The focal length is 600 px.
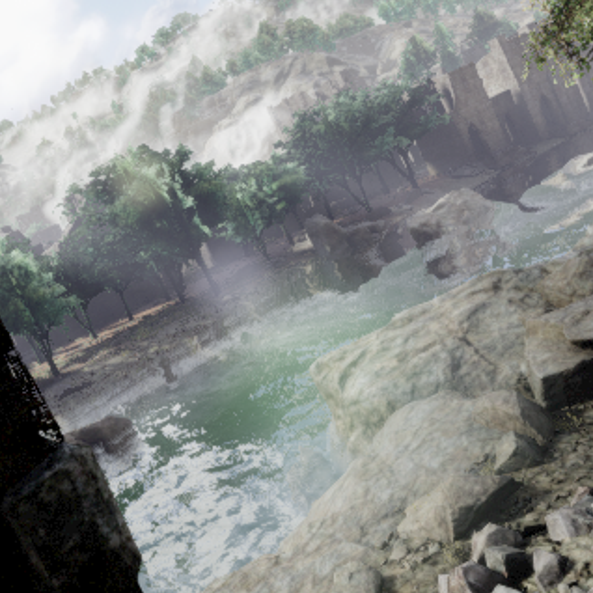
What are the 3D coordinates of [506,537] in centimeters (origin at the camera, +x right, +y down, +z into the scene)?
(261, 308, 897)

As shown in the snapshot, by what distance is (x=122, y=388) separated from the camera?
31727 millimetres

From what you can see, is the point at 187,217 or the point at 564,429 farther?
the point at 187,217

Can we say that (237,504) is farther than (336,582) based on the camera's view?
Yes

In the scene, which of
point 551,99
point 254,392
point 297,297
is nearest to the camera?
point 254,392

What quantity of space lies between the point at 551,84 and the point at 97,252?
5753 cm

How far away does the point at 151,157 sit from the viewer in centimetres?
4503

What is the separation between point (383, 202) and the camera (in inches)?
2498

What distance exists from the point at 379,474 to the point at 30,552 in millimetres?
10671

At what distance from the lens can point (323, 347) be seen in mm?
30916

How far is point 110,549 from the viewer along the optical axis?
2107 millimetres

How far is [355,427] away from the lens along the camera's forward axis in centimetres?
1679

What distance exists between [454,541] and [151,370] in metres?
26.0

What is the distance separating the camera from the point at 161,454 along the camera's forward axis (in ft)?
77.8

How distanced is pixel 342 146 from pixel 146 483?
41322 millimetres

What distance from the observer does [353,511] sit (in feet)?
37.1

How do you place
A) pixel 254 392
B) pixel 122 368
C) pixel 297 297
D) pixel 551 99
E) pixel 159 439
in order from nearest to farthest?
pixel 159 439
pixel 254 392
pixel 122 368
pixel 297 297
pixel 551 99

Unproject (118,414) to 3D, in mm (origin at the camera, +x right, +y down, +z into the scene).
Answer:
(-8881, 5782, 29148)

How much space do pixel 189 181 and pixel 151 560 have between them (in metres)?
31.0

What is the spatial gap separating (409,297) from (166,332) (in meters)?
15.2

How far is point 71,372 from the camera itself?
3550cm

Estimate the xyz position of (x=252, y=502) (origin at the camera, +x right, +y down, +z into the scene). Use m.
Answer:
(-1.47, 6.01, 18.65)

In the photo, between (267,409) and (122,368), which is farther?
(122,368)
